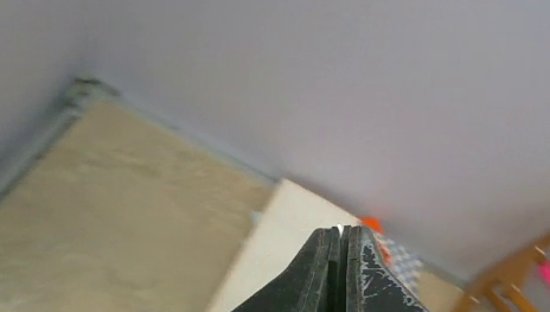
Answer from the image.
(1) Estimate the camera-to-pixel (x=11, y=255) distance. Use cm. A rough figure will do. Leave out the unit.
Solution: 64
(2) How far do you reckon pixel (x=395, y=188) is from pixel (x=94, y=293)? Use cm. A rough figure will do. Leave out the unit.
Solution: 46
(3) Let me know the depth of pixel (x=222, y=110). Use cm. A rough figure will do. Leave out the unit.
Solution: 82
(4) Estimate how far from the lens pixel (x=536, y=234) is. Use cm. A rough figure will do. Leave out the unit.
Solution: 80
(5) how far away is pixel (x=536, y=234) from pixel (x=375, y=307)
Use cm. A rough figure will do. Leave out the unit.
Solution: 84
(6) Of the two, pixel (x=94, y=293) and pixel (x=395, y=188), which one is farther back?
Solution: pixel (x=395, y=188)
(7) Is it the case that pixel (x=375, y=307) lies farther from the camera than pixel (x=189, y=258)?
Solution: nope
